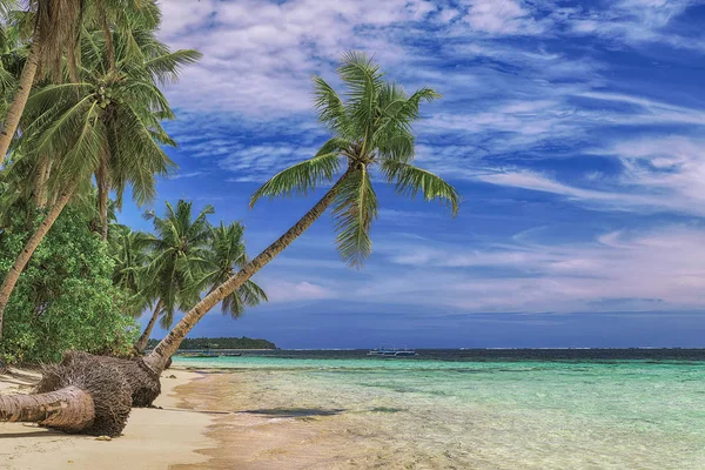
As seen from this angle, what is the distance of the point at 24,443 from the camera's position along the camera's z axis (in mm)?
7273

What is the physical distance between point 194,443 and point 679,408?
14.5 meters

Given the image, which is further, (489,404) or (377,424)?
(489,404)

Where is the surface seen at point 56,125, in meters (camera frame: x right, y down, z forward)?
(-7.84, -2.92, 15.95)

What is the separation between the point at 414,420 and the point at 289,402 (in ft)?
18.4

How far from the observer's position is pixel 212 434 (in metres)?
10.6

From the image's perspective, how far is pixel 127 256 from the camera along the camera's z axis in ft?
128

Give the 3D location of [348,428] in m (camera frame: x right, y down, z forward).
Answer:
(-0.08, 3.91, 12.16)

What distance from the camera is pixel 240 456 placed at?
28.0ft

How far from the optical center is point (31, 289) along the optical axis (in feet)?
67.6

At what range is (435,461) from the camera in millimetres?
8805

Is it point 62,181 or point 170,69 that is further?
point 170,69

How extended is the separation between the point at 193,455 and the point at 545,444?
6.12 metres

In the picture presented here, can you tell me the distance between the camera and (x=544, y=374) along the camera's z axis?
3722 centimetres

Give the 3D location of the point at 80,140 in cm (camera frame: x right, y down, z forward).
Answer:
(-708, -246, 1564)

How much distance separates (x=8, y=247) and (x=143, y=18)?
947cm

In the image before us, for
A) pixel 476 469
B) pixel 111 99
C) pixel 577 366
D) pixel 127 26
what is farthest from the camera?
pixel 577 366

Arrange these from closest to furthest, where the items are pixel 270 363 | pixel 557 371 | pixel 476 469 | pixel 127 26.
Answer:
pixel 476 469
pixel 127 26
pixel 557 371
pixel 270 363

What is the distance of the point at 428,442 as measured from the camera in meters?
10.5

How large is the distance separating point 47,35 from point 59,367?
286 inches

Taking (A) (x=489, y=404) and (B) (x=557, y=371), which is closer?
(A) (x=489, y=404)

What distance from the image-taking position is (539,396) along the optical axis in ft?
67.7

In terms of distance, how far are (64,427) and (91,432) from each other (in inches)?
15.3
